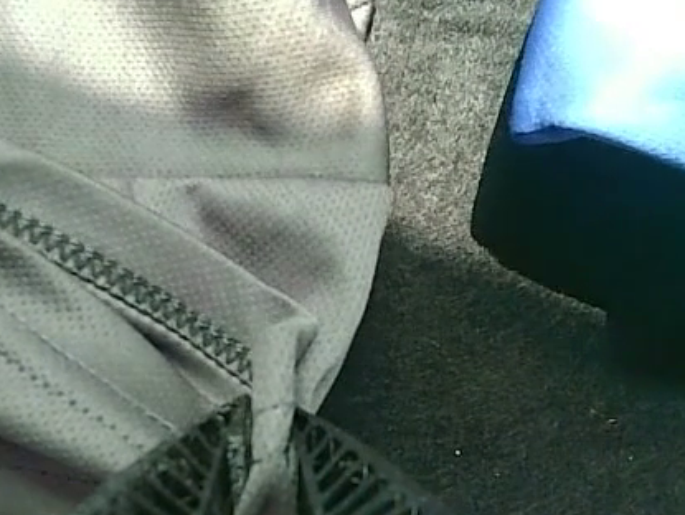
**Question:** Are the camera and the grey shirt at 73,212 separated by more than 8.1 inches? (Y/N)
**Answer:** N

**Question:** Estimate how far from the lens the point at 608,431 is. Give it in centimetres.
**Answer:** Its depth is about 19.7 centimetres.

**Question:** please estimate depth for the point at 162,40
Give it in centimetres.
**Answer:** Somewhere near 15.2 centimetres.

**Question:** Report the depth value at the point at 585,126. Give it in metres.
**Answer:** Its depth is about 0.136 metres.

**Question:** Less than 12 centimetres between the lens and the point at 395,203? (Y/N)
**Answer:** N

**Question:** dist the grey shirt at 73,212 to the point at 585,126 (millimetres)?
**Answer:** Straight line: 97 millimetres.

